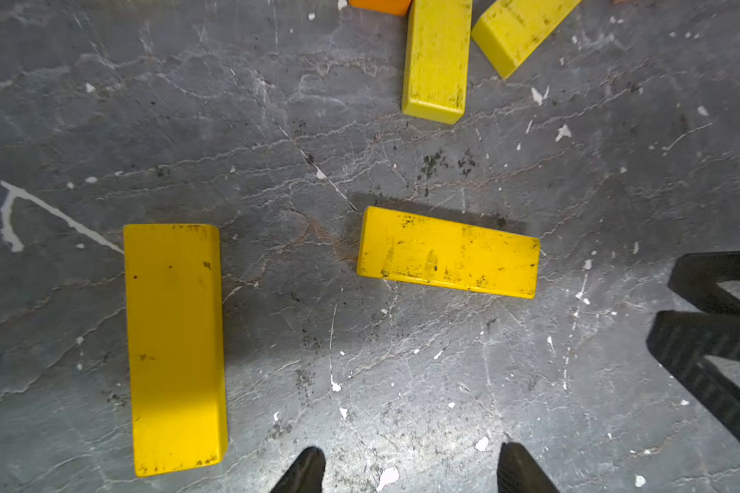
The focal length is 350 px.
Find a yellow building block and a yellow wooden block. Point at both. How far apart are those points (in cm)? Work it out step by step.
Yellow building block: at (523, 17), depth: about 17.8 cm
Yellow wooden block: at (432, 84), depth: about 16.5 cm
Offset across the image: about 6.1 cm
Depth offset = 17.8 - 16.5 = 1.3 cm
Straight-line distance = sqrt(offset across the image^2 + depth offset^2) = sqrt(6.1^2 + 1.3^2) = 6.2 cm
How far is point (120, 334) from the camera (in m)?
0.142
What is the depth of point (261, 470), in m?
0.155
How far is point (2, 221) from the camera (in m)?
0.132
